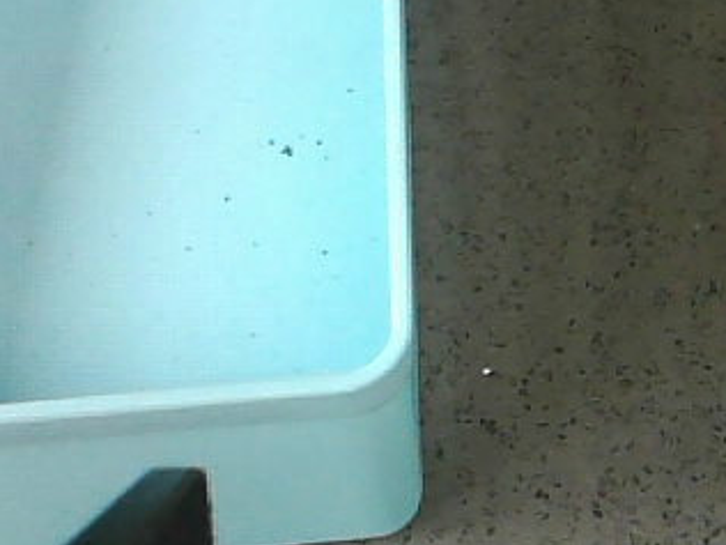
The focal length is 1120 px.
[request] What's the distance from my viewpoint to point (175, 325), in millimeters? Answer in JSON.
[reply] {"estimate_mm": 368}
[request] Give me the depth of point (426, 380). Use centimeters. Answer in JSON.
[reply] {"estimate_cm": 34.5}
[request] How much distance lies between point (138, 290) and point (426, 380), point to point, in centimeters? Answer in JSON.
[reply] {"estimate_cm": 10.1}
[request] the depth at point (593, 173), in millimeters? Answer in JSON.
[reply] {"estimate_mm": 380}
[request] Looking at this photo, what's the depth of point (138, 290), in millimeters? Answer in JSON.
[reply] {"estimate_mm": 379}
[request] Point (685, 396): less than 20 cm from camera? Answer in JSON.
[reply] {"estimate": false}
